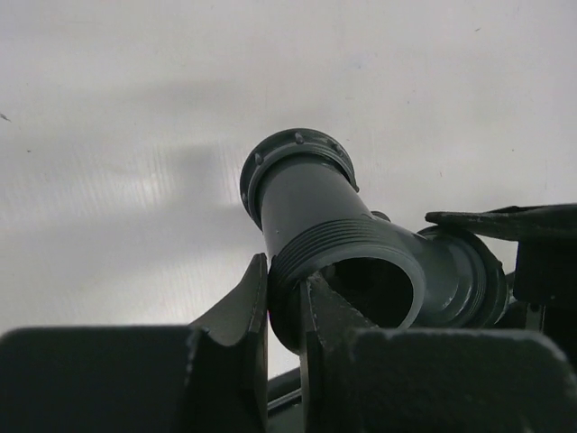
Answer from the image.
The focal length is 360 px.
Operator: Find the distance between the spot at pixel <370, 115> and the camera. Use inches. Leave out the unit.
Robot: 15.2
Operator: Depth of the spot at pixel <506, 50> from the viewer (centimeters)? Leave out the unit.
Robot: 47.9
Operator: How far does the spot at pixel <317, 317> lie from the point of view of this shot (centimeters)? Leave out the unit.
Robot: 8.3
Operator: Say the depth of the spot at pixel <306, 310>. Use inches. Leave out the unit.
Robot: 3.5
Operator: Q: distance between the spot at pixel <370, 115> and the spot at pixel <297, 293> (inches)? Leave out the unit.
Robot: 12.3
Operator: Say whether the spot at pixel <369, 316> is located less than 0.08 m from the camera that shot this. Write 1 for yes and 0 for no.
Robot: 0
